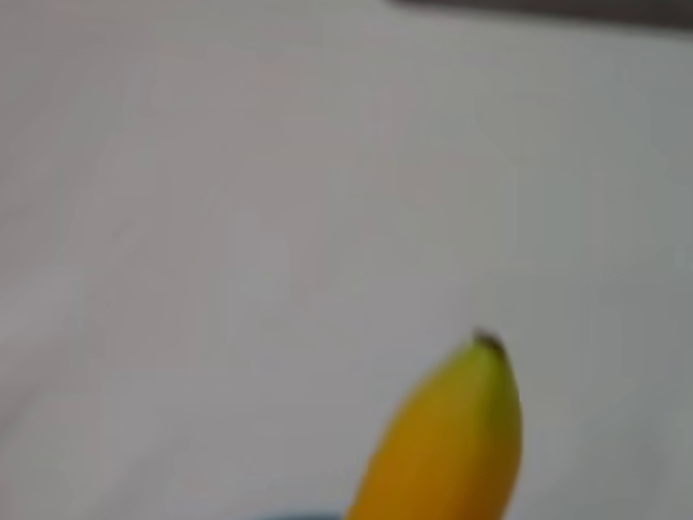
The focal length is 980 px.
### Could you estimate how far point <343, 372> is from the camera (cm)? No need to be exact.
43 cm

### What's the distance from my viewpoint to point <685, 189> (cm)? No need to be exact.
45 cm

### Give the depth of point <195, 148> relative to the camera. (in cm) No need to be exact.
59 cm

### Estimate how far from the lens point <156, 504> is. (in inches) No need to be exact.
16 in

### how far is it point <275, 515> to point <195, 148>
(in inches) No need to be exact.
10 in

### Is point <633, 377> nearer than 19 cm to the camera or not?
No

